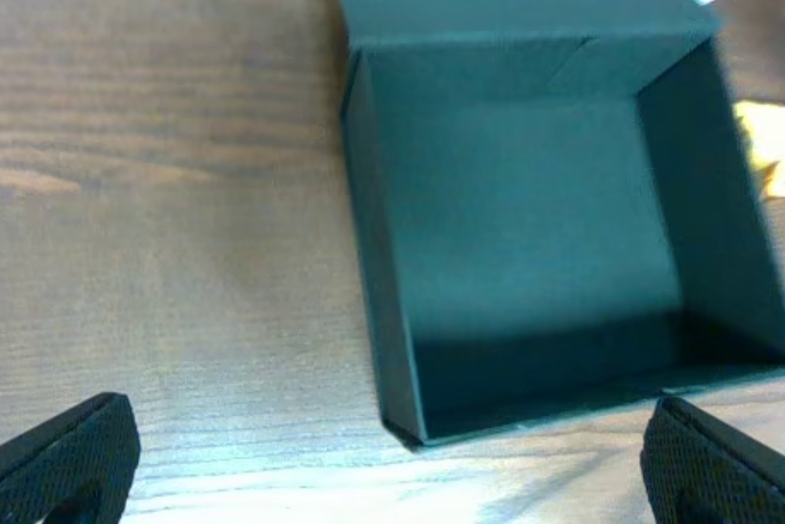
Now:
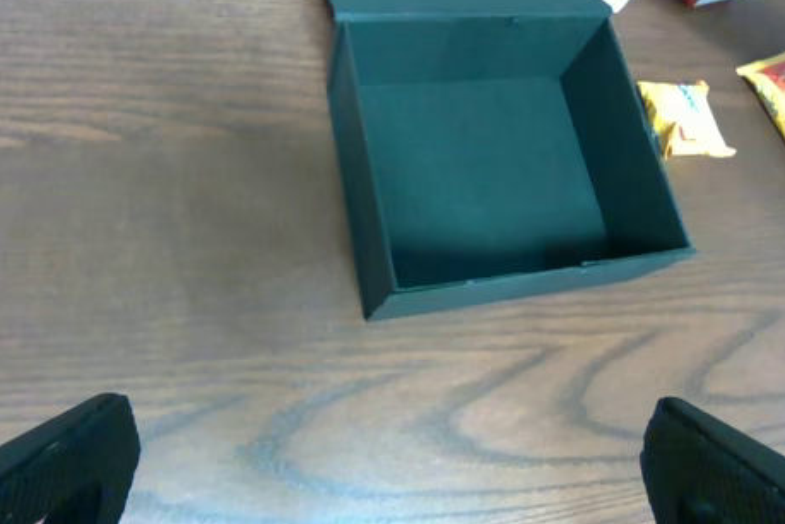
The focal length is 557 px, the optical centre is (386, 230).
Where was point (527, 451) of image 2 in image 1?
out of view
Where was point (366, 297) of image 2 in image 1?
[385, 401]
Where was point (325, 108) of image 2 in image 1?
[337, 141]
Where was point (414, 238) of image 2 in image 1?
[445, 315]
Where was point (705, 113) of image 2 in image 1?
out of view
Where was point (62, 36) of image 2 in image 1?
out of view
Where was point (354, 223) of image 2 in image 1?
[371, 305]
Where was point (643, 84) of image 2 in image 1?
[742, 108]
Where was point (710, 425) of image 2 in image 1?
on the gripper
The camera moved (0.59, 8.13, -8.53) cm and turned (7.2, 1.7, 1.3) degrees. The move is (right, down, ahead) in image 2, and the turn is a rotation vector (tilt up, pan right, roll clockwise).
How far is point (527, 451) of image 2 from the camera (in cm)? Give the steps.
In image 1: out of view, so can't triangulate
Depth ≈ 36.3 cm
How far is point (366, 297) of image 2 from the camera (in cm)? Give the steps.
In image 1: (385, 401)
Lens distortion: small
With the camera's turn undone = (385, 401) rotated by (-7.2, -1.7, -1.3) degrees = (373, 481)
Shift in y = 481 - 297 = 184 px
Pixels from centre = 481 - 230 = 251 px
Depth = (focal length * move down - pixels from centre * move ahead) / shift = (557 * 8.13 - 251 * (-8.53)) / 184 = (4528.41 - (-2141.03)) / 184 = 6669.44 / 184 = 36.2 cm
